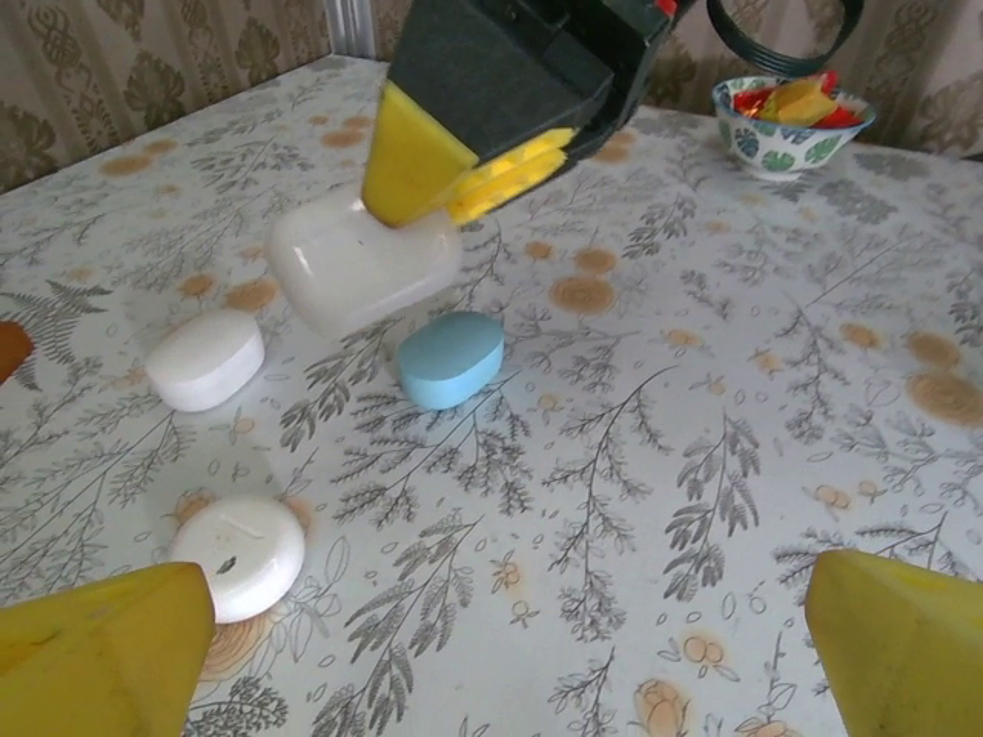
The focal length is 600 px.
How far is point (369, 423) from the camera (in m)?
0.29
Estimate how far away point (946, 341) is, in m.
0.34
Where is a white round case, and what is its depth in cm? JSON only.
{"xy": [238, 553], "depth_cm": 21.6}
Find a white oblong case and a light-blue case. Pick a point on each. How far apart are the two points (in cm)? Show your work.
White oblong case: pixel (205, 361), depth ≈ 28.6 cm
Light-blue case: pixel (450, 358), depth ≈ 29.1 cm
Difference across the image ≈ 11.8 cm
Depth difference = 29.1 − 28.6 = 0.5 cm
Total distance = √(difference across the image² + depth difference²) = √(11.8² + 0.5²) = 11.8 cm
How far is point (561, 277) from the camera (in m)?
0.38
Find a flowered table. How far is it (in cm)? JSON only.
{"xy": [691, 461], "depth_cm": 27.6}
